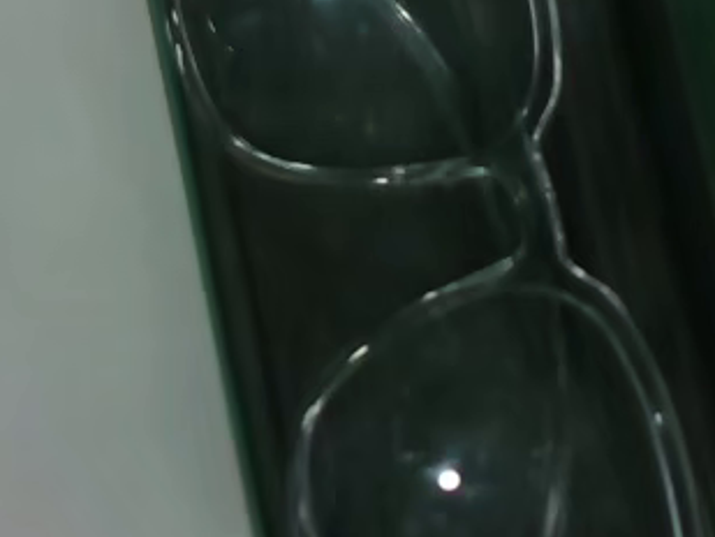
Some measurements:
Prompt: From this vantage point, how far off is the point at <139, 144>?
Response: Roughly 19.8 centimeters

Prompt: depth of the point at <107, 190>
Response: Roughly 19.7 centimeters

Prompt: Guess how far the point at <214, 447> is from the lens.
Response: Roughly 19.6 centimeters

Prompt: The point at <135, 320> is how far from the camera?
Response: Roughly 19.5 centimeters

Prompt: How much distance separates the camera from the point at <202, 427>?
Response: Roughly 19.6 centimeters

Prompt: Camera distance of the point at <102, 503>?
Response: Roughly 19.2 centimeters

